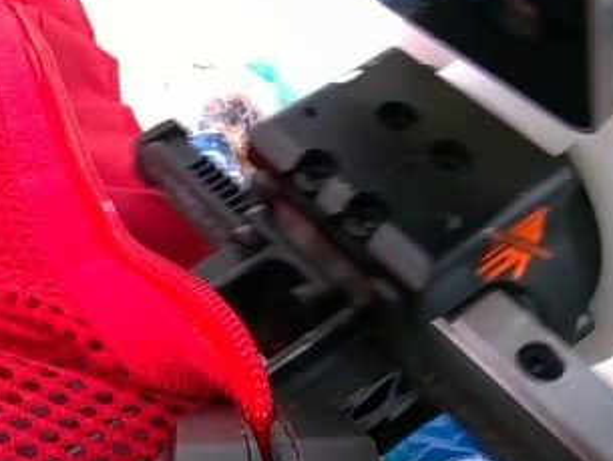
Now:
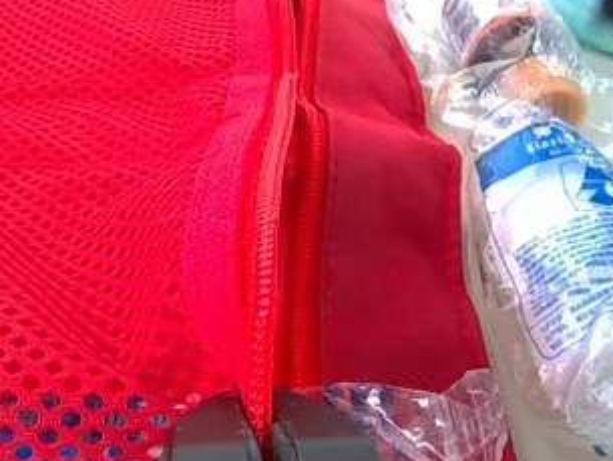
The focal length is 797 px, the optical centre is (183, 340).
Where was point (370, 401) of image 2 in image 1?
hidden
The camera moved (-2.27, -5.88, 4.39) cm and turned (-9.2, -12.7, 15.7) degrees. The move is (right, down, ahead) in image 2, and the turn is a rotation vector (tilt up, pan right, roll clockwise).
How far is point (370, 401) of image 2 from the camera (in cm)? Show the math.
Same point in image 1: hidden, so can't triangulate
Depth by eye ≈ 13.5 cm
